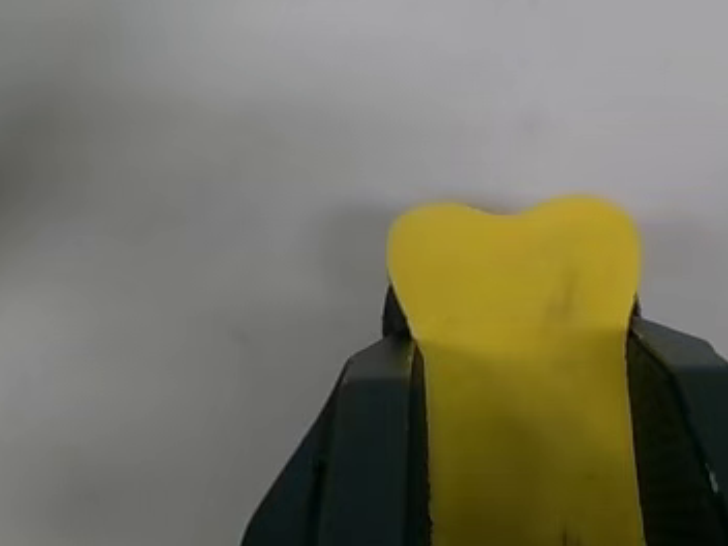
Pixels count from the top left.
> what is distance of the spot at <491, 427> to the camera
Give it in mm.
89 mm
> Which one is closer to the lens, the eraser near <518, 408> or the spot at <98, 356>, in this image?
The eraser near <518, 408>
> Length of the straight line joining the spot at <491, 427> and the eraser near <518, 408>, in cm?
0.4 cm
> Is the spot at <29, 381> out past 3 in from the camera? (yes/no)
Yes
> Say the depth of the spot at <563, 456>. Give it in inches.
3.4 in
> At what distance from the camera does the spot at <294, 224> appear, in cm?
12.5 cm
